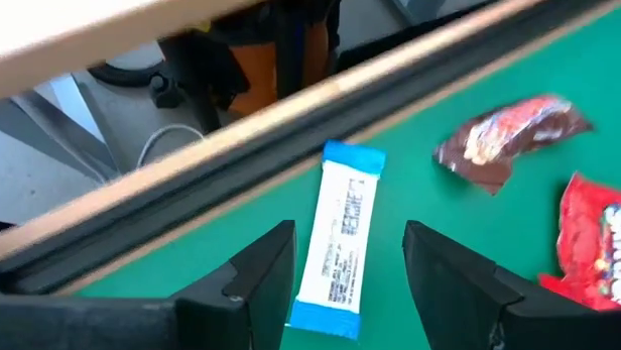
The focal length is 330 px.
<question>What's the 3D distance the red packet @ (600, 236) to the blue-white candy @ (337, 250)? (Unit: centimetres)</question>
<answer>15.2 cm</answer>
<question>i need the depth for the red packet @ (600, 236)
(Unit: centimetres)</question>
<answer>18.2 cm</answer>
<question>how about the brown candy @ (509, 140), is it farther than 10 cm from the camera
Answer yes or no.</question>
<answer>Yes</answer>
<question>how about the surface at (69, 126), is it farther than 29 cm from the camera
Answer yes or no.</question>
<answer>Yes</answer>
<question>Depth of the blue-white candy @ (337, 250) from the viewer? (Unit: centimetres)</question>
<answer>15.9 cm</answer>
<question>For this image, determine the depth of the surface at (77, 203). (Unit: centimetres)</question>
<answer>15.6 cm</answer>
